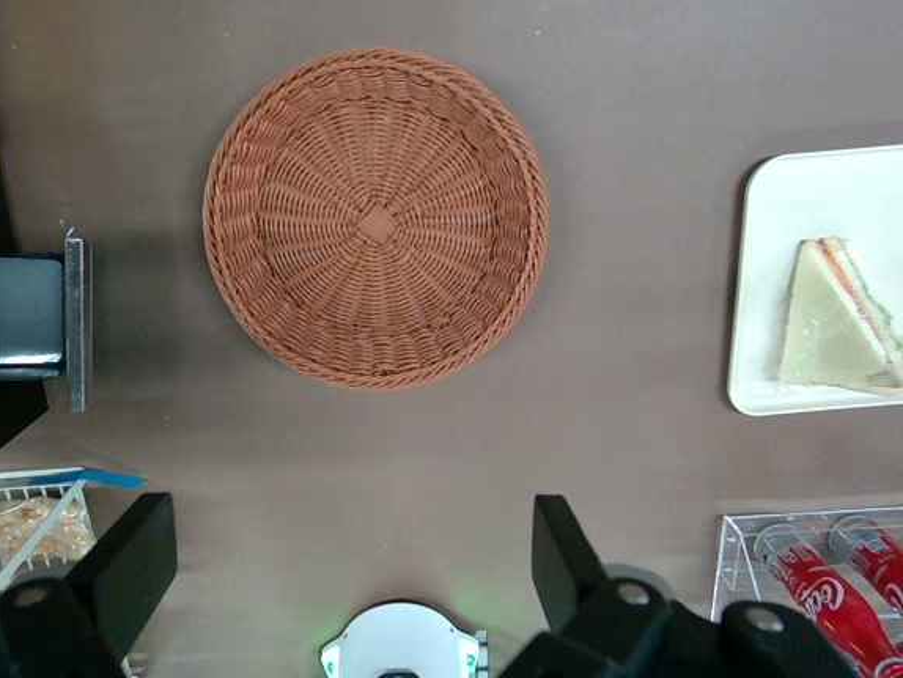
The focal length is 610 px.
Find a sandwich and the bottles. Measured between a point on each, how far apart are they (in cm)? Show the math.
Sandwich: pixel (840, 320), depth ≈ 55.3 cm
Bottles: pixel (823, 584), depth ≈ 60.5 cm
Offset in the image plane ≈ 26.5 cm
Depth offset = 60.5 - 55.3 = 5.2 cm
Total distance = √(offset in the image plane² + depth offset²) = √(26.5² + 5.2²) = 27.0 cm
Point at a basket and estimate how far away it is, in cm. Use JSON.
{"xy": [376, 219], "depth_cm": 55.8}
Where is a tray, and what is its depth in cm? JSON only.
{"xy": [793, 238], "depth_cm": 57.7}
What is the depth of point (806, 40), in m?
0.524
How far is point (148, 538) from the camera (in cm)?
13.4
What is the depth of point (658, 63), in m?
0.529
